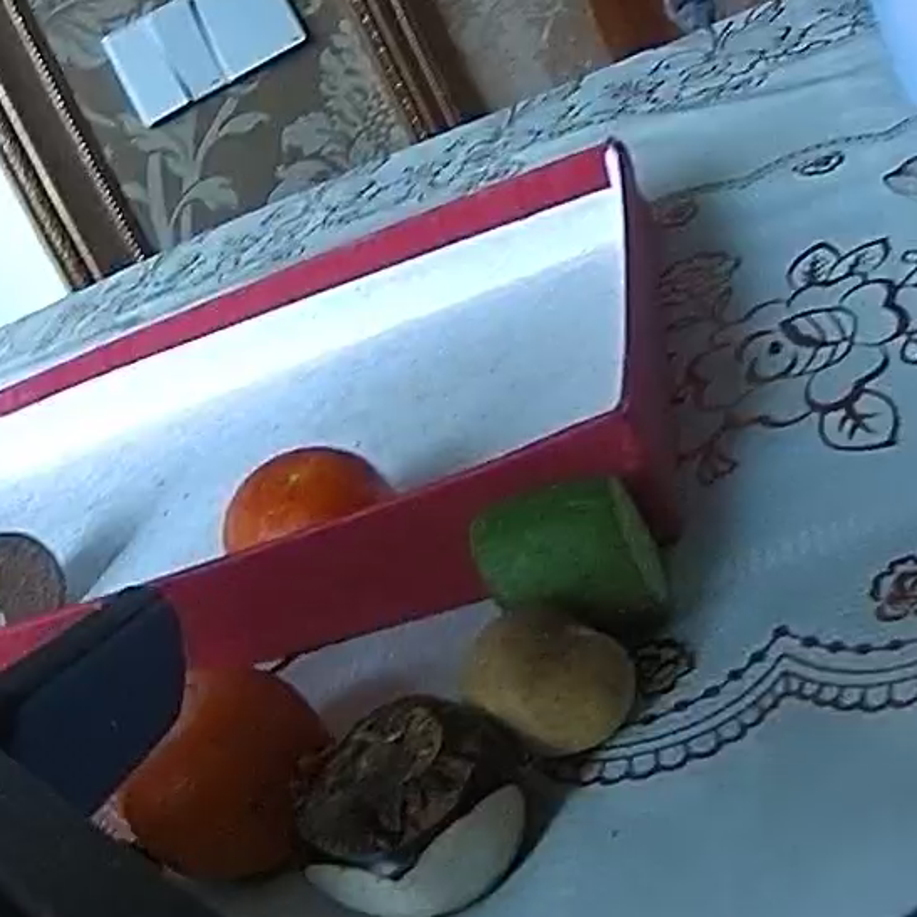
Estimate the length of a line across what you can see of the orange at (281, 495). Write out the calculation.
Actual size: about 3.8 cm
Opposite edges: (225, 514), (372, 465)
Apparent size = sqrt((372 - 225)^2 + (514 - 465)^2) = 155 px
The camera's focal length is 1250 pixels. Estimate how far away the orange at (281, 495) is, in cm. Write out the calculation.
Distance from the camera = focal length * actual size / apparent size = 1250 * 3.8 / 155 = 30.6 cm
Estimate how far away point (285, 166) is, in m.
1.144
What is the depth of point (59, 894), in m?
0.061
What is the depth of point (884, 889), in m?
0.161
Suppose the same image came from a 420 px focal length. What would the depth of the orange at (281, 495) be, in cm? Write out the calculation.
Distance from the camera = focal length * actual size / apparent size = 420 * 3.8 / 155 = 10.3 cm
